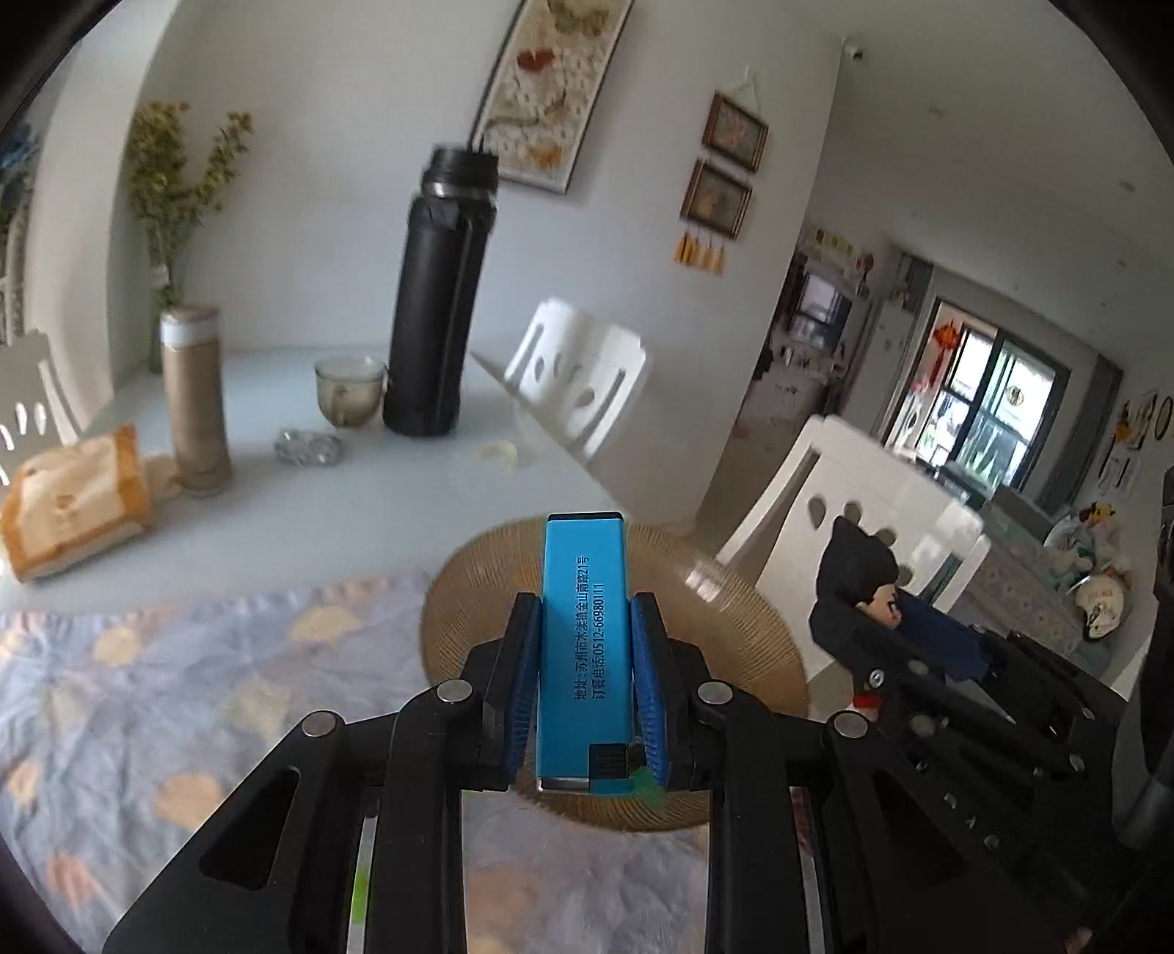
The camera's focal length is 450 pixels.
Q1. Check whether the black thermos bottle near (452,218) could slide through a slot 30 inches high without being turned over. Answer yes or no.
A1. yes

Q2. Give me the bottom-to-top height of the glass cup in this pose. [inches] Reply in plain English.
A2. It stands 3.1 inches high.

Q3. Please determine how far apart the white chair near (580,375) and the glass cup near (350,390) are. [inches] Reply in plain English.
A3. Roughly 17.1 inches in a straight line.

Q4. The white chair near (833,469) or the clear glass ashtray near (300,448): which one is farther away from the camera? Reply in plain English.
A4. The more distant is the white chair.

